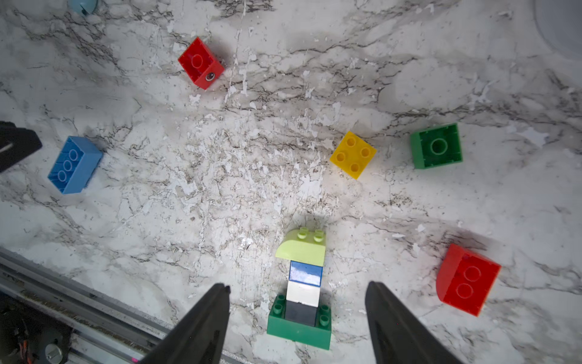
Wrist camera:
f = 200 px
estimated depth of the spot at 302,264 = 20 cm.
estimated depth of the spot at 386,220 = 21 cm.
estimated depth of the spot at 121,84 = 26 cm.
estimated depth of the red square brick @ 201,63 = 22 cm.
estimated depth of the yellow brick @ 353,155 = 19 cm.
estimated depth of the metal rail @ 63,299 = 30 cm.
